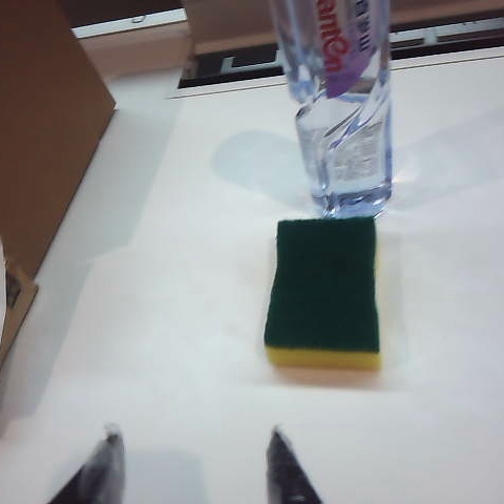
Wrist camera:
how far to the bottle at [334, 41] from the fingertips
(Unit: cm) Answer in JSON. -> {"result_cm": 21.3}
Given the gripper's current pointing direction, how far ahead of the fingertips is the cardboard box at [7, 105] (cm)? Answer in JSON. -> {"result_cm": 32.3}
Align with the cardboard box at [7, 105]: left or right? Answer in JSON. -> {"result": "left"}
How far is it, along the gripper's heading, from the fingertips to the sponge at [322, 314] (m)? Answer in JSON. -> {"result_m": 0.170}
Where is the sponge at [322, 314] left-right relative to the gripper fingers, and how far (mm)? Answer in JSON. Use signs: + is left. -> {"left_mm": -55}
